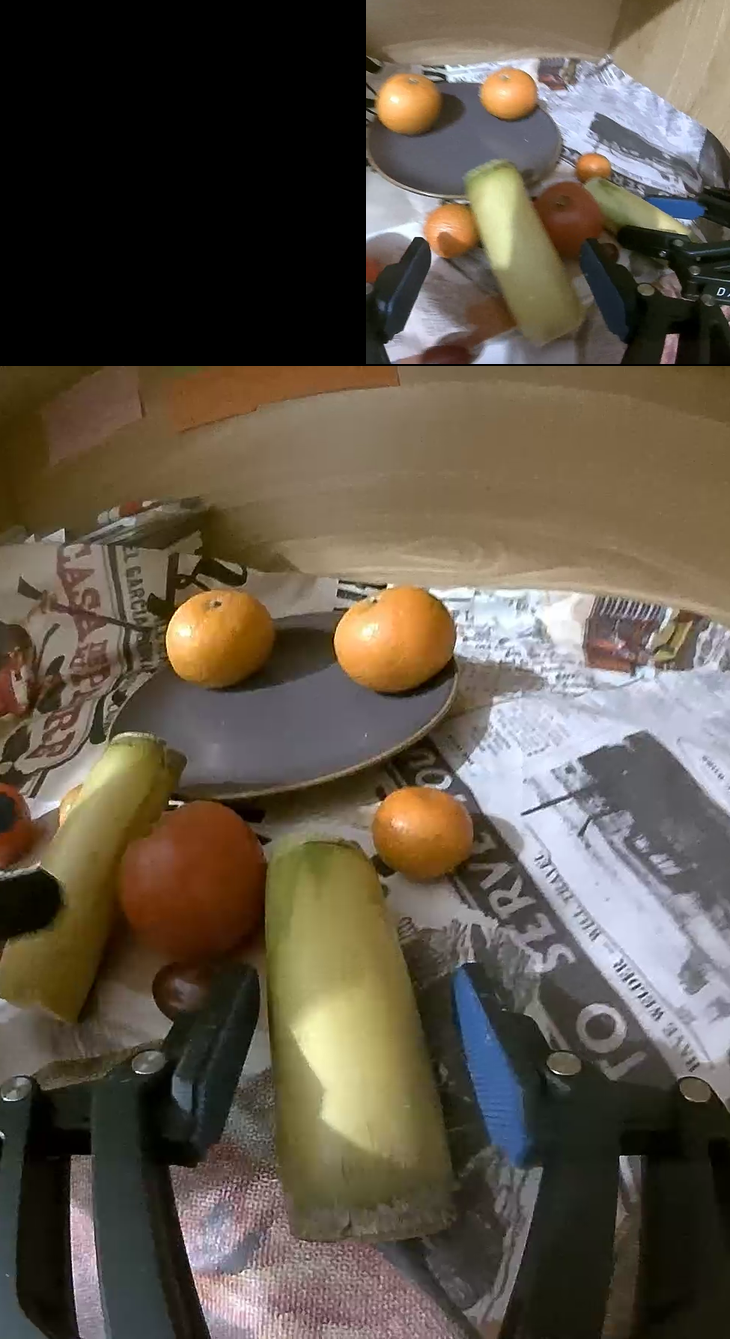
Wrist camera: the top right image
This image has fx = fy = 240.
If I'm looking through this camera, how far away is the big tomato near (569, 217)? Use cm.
About 14.3cm.
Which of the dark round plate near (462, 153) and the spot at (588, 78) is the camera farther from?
The spot at (588, 78).
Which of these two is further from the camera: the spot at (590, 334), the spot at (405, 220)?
The spot at (405, 220), it's more distant.
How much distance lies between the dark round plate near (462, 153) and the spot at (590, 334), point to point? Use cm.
It comes to 18.5cm.
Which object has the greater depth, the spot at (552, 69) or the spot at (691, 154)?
The spot at (552, 69), it's more distant.
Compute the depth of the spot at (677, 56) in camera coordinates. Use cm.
Close to 32.8cm.
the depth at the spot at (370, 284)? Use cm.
Roughly 6.0cm.
